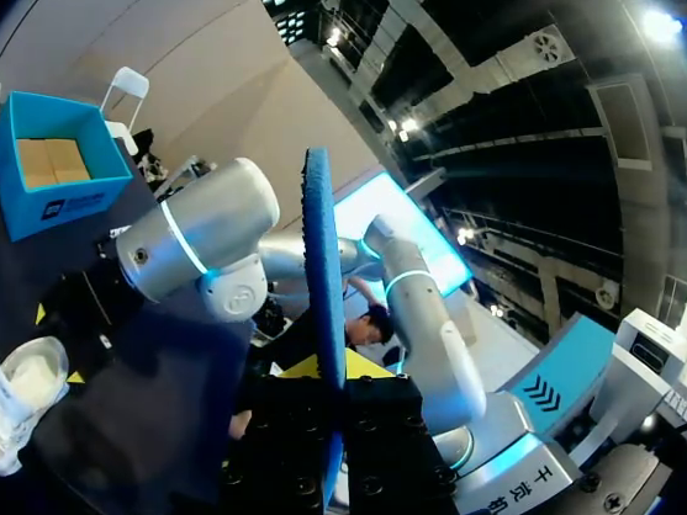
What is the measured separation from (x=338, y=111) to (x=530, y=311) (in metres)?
7.219

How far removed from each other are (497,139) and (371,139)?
367.1cm

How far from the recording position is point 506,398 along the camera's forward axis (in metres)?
0.408

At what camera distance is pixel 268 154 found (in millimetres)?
2069

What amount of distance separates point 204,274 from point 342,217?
5.478ft

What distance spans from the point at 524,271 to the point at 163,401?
25.568 ft

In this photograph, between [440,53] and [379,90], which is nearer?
[440,53]

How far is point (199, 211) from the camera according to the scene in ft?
0.772

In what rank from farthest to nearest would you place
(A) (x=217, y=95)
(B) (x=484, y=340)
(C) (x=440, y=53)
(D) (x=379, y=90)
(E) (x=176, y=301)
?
1. (D) (x=379, y=90)
2. (C) (x=440, y=53)
3. (B) (x=484, y=340)
4. (A) (x=217, y=95)
5. (E) (x=176, y=301)

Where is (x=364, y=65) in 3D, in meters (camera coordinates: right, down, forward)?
(0.625, -5.470, 5.984)

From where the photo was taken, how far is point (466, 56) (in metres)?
3.784

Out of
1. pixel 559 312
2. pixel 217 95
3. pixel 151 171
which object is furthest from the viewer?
pixel 559 312

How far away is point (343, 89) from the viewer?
6623mm

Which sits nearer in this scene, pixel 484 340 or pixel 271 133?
pixel 271 133

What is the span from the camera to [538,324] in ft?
19.391

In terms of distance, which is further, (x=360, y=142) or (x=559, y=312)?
(x=559, y=312)

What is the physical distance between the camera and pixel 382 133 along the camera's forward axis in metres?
7.153

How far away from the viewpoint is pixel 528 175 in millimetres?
4470

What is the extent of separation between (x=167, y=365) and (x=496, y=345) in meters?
2.822

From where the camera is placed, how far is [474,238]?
727.7 cm

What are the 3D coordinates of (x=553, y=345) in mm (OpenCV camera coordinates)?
(1760, 756, 1571)

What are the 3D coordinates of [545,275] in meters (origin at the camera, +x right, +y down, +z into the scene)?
(5.205, 0.504, 5.230)

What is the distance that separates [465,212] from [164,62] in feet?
24.975
